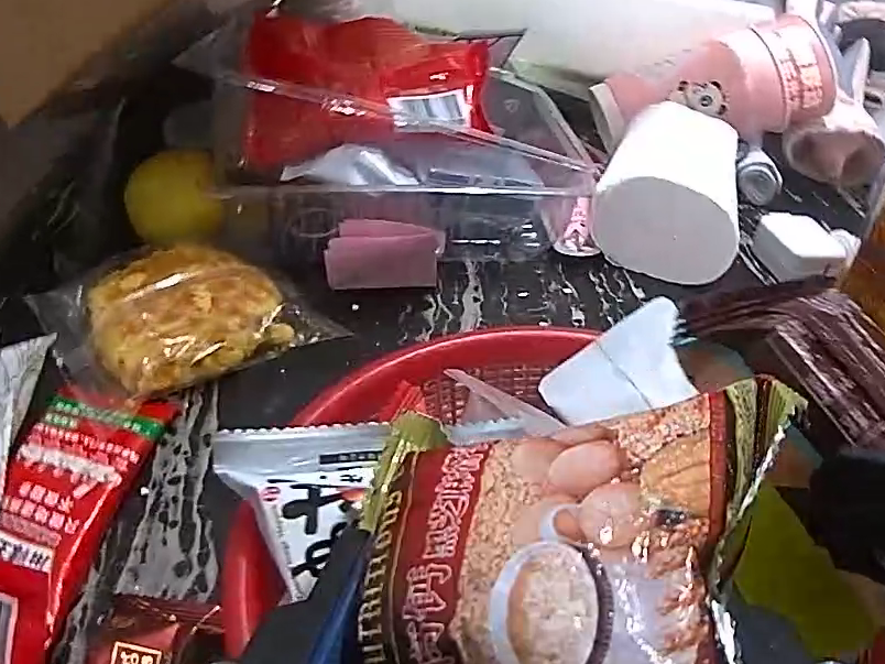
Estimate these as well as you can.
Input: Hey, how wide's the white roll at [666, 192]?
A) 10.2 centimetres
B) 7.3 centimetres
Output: B
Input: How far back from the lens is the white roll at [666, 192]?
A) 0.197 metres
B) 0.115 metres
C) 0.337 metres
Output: C
